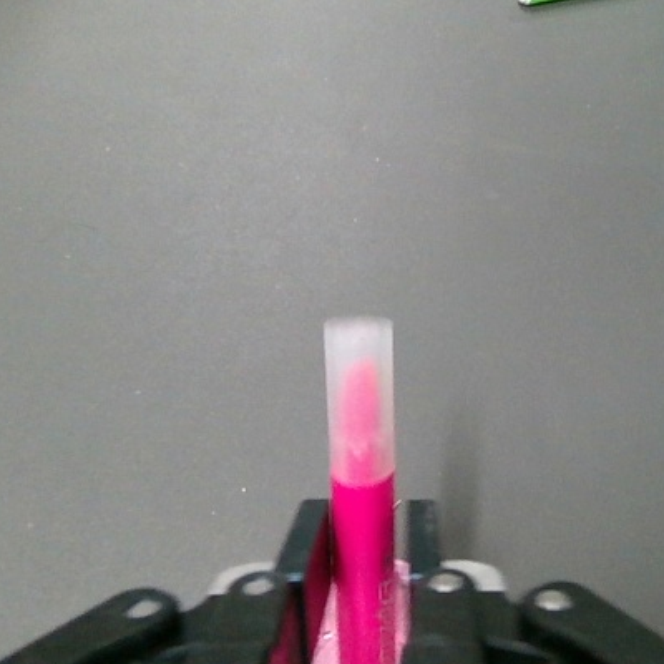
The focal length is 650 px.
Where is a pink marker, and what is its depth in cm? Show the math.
Position in the image: (352, 500)
Edges: (332, 518), (392, 516)
Apparent span = √((392 − 332)² + (518 − 516)²) = 60 px
Real span ≈ 1.4 cm
Distance = focal length × real span ÷ apparent span = 650 × 1.4 ÷ 60 = 15.2 cm
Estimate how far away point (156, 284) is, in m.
0.326
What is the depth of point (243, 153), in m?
0.382
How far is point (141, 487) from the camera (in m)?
0.270
